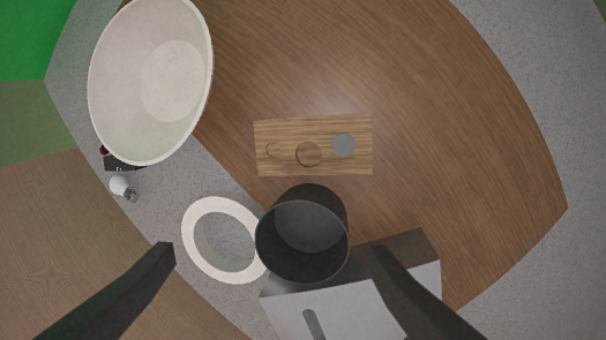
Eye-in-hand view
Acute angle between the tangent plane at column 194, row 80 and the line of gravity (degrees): 90
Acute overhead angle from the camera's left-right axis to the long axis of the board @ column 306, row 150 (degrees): 3
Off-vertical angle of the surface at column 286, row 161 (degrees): 90
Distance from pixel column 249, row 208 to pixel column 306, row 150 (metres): 0.08
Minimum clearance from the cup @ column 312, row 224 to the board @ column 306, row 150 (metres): 0.01
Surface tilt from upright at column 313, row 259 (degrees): 2
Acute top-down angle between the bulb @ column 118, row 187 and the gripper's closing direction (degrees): 30
